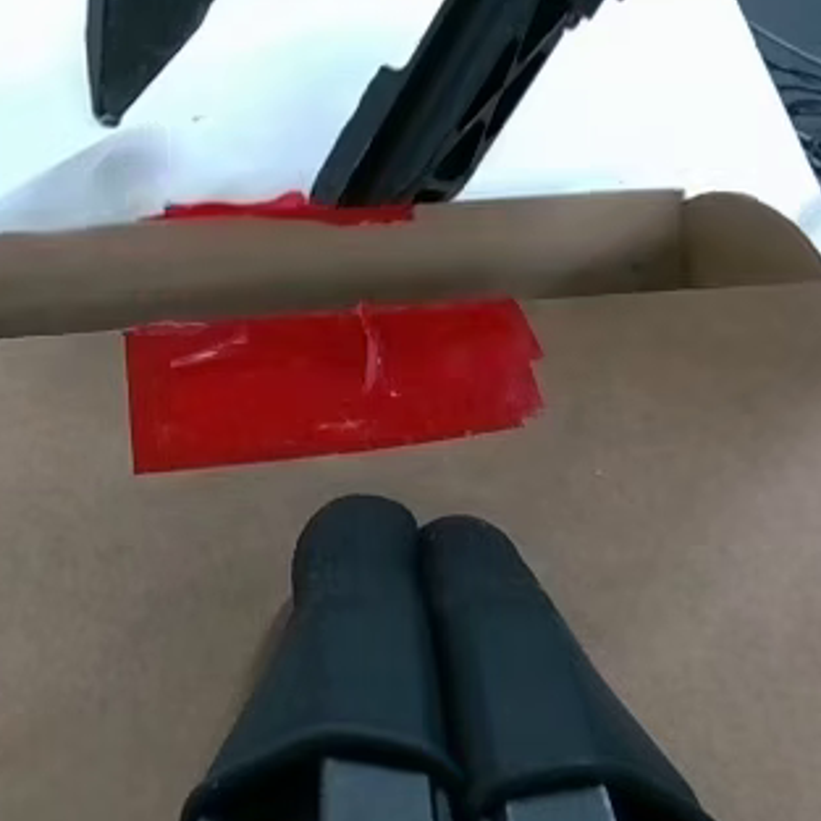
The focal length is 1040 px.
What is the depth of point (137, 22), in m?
0.20
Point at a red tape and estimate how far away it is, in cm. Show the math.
Pixel: (323, 384)
Opposite edges: (129, 400), (531, 368)
Size in pixels = √((531 - 129)² + (400 - 368)²) = 403 px
Physical size ≈ 5.2 cm
Depth = focal length · physical size / size in pixels = 1040 · 5.2 / 403 = 13.4 cm
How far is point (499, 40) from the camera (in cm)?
17.4
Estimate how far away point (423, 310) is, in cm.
14.6
